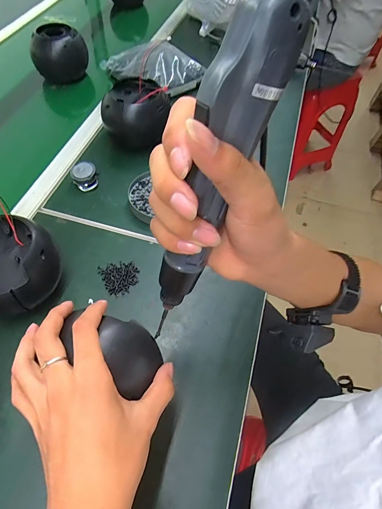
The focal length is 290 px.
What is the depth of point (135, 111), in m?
0.540
